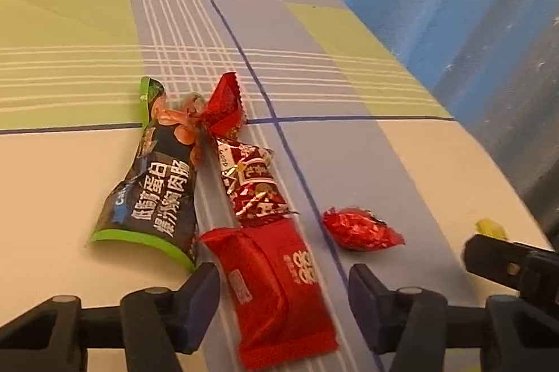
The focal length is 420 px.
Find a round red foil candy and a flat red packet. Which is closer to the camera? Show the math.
Round red foil candy: pixel (361, 230), depth ≈ 19.6 cm
Flat red packet: pixel (279, 293), depth ≈ 15.3 cm
Comparison: 15.3 < 19.6
Closer: flat red packet
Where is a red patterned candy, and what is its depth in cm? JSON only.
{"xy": [250, 179], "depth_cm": 19.8}
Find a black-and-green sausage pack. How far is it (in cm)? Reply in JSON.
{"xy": [154, 190], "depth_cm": 17.6}
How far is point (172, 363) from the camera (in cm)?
6.9
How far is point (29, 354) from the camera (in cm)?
6.2
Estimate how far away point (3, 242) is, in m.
0.149
